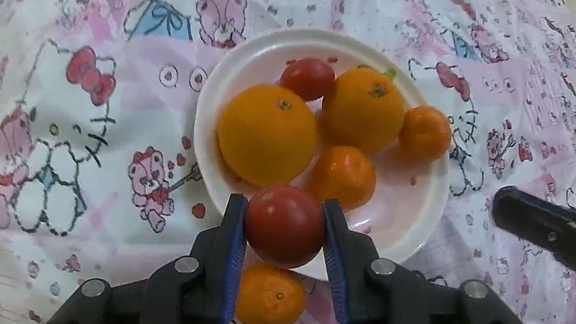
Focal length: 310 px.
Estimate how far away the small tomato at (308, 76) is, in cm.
21.7
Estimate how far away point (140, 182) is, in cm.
17.9
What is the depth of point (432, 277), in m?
0.208
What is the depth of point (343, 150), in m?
0.203
